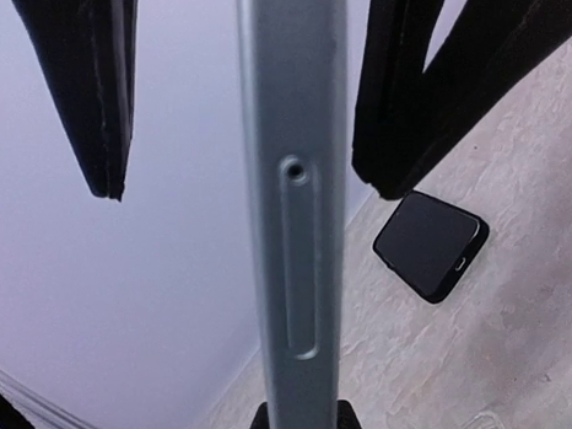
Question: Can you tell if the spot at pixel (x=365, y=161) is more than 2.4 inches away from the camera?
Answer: yes

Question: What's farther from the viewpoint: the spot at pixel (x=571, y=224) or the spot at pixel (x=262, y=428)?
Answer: spot at pixel (x=571, y=224)

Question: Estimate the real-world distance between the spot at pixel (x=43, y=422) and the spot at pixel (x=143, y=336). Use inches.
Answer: 10.7

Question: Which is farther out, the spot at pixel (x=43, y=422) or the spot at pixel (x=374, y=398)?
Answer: spot at pixel (x=43, y=422)

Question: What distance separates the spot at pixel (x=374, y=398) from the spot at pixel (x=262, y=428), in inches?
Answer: 10.0

